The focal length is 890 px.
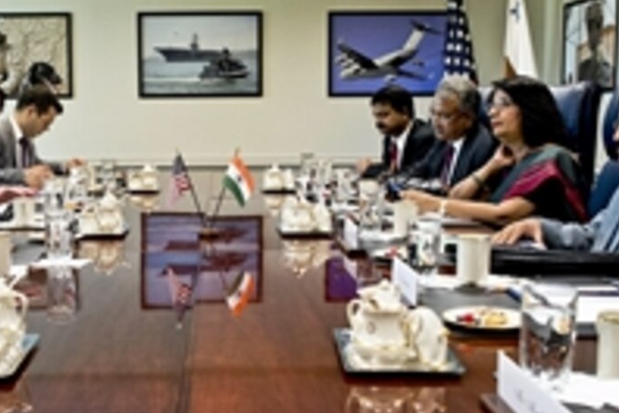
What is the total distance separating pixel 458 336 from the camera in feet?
4.83

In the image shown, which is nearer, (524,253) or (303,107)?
(524,253)

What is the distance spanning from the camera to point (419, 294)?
5.77 ft

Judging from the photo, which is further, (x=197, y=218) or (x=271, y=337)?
(x=197, y=218)

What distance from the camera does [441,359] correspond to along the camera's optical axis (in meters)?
1.27

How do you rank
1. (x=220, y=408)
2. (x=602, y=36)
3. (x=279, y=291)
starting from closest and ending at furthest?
(x=220, y=408) → (x=279, y=291) → (x=602, y=36)

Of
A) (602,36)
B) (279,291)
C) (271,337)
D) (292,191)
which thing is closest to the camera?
(271,337)

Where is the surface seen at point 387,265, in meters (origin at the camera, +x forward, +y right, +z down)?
(2.08, 0.18, 0.14)

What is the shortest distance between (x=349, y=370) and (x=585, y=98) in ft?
8.11

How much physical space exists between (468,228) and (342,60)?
4.34 m

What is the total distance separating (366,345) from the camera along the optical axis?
1.29m

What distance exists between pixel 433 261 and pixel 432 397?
2.65ft

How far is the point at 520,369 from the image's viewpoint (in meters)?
1.08

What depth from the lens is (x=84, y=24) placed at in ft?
22.2

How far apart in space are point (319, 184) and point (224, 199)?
0.40 metres

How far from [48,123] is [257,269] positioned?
2.95m

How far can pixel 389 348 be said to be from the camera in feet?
4.18

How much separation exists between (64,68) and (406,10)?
107 inches

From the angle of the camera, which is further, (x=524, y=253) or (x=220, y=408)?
(x=524, y=253)

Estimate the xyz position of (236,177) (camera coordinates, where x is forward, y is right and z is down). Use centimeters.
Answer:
(261, -21, -8)

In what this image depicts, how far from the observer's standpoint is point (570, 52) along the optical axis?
6751 millimetres

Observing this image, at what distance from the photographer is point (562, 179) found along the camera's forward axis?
2.86 m

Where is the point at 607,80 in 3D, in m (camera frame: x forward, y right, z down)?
(6.03, 1.97, -0.83)
